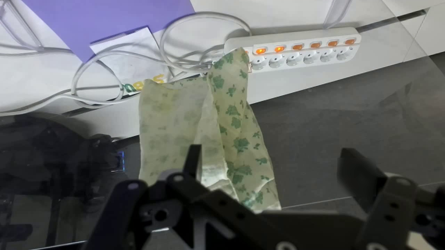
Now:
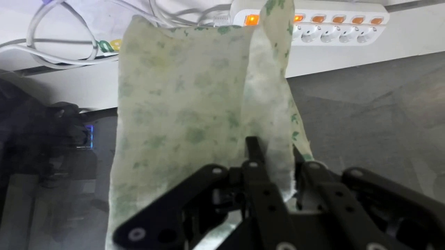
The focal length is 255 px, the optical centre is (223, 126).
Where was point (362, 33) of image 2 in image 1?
[341, 52]
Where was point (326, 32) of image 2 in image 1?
[308, 55]
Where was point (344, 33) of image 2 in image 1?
[325, 54]
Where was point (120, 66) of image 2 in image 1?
[139, 114]
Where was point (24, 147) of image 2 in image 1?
[70, 174]
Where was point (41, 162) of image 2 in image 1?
[83, 186]
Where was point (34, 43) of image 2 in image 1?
[77, 91]
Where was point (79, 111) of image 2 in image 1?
[112, 140]
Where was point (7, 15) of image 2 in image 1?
[57, 74]
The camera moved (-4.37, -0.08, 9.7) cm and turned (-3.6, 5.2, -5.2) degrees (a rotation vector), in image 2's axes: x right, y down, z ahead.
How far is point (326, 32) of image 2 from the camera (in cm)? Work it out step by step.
Same point in image 1: (308, 55)
Lens distortion: small
Corrected for the turn = (308, 55) rotated by (3.6, -5.2, 5.2) degrees = (291, 47)
Shift in x = 291 − 326 = -35 px
Pixels from centre = 291 − 223 = 68 px
Depth = (focal length × move right − pixels from centre × move ahead) / shift = (255 × (-4.37) − 68 × 9.7) / (-35) = (-1114.35 − 659.6) / (-35) = -1773.95 / (-35) = 50.7 cm
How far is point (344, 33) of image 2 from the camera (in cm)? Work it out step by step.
Same point in image 1: (325, 54)
Lens distortion: small
Corrected for the turn = (325, 54) rotated by (3.6, -5.2, 5.2) degrees = (307, 48)
Shift in x = 307 − 344 = -37 px
Pixels from centre = 307 − 223 = 84 px
Depth = (focal length × move right − pixels from centre × move ahead) / shift = (255 × (-4.37) − 84 × 9.7) / (-37) = (-1114.35 − 814.8) / (-37) = -1929.15 / (-37) = 52.1 cm
